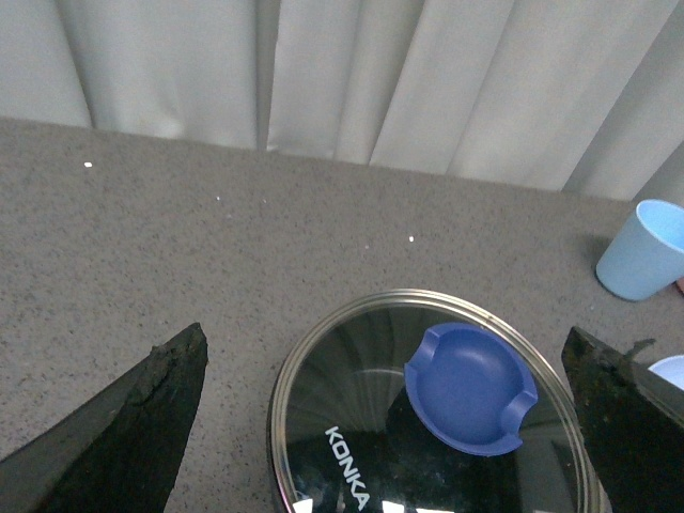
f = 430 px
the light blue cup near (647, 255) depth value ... 40.3 centimetres.
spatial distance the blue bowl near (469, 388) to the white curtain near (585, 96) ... 41.8 centimetres.
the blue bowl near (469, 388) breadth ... 5.1 centimetres.
